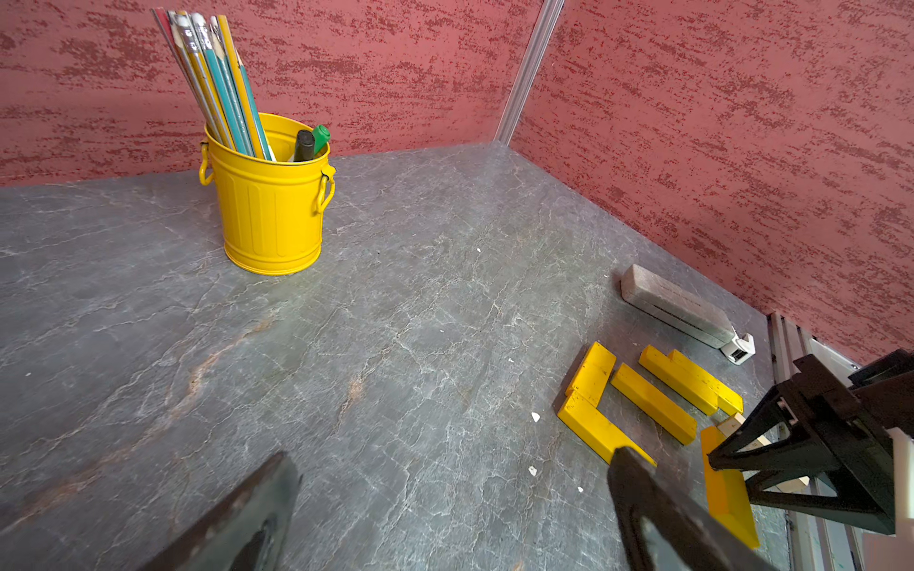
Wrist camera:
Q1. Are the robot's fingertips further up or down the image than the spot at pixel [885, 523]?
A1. Up

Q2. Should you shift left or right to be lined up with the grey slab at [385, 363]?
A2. Left

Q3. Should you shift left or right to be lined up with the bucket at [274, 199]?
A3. Left

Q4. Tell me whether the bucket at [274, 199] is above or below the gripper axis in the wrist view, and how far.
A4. 2.3 centimetres up

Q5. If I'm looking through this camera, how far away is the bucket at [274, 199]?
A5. Roughly 27.6 centimetres

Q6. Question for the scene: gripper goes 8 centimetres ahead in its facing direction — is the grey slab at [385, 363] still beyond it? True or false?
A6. True

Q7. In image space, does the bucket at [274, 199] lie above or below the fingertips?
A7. Above

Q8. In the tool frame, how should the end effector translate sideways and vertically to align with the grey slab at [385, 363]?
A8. 6.4 centimetres left, 11.1 centimetres down

